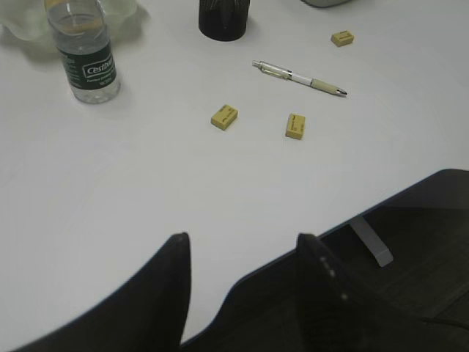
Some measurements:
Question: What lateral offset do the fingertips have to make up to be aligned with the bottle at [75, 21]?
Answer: For the bottle at [75, 21]: 16.7 cm left.

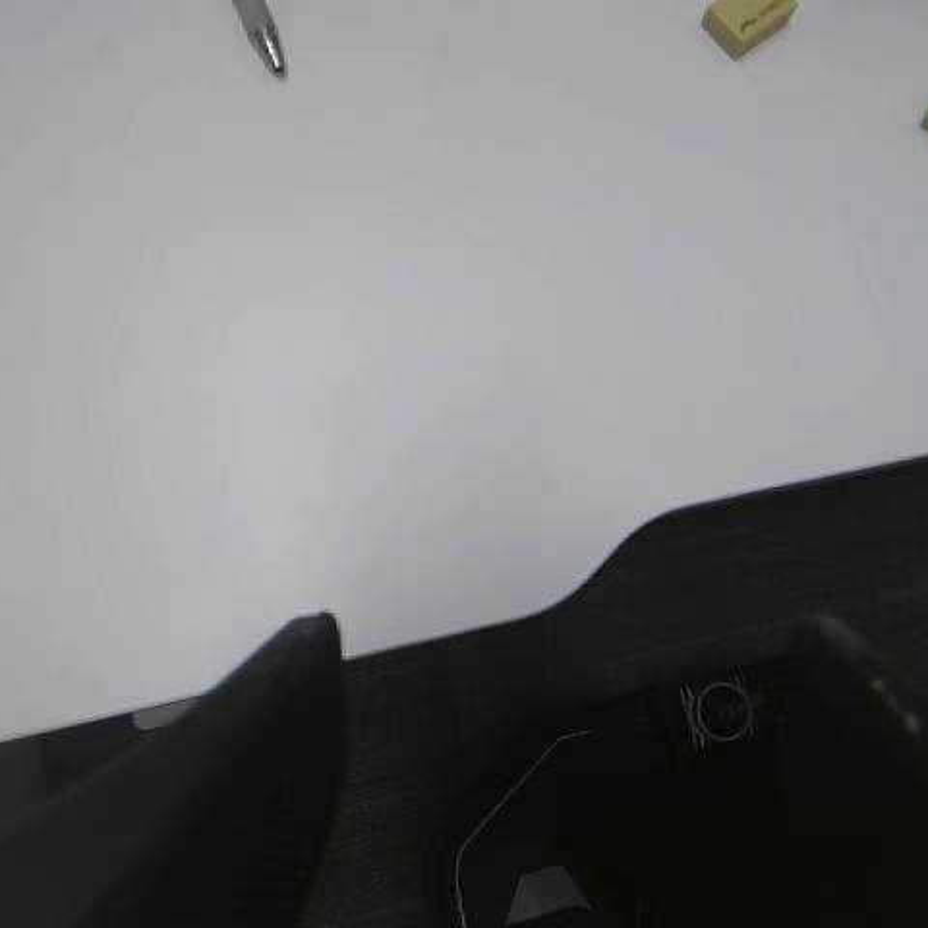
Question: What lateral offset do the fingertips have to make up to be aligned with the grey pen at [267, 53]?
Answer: For the grey pen at [267, 53]: 10.4 cm left.

